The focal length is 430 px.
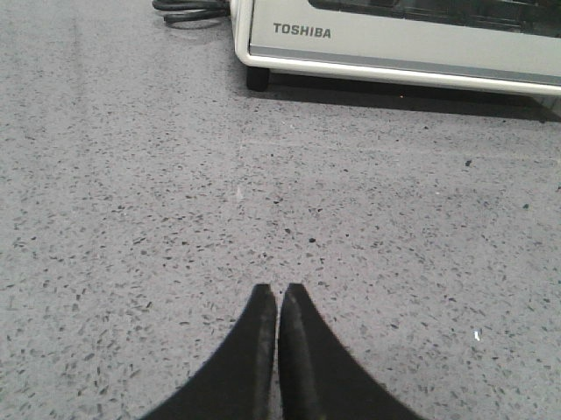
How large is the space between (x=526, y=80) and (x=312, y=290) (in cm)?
25.6

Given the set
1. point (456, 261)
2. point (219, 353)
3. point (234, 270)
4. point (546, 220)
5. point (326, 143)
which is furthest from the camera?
point (326, 143)

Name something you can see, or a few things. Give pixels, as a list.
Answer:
- dark cable (189, 16)

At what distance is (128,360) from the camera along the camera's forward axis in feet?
0.480

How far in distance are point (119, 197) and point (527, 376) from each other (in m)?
0.190

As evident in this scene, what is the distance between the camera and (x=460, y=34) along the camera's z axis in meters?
0.310

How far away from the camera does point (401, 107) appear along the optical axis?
351 millimetres

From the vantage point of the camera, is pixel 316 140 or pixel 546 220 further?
pixel 316 140

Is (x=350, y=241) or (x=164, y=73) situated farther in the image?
(x=164, y=73)

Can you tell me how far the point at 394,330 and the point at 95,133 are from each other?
0.663ft

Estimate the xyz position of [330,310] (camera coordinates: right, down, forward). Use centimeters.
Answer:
(2.0, 4.7, 17.3)

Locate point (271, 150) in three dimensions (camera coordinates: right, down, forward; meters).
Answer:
(-0.006, -0.027, 0.270)

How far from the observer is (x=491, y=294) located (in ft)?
0.626

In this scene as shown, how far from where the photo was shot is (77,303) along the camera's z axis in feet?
0.532

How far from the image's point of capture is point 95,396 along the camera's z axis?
0.445ft

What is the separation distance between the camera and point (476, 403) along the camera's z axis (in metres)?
0.149

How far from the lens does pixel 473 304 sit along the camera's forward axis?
0.605 feet

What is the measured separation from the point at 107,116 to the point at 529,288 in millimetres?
256
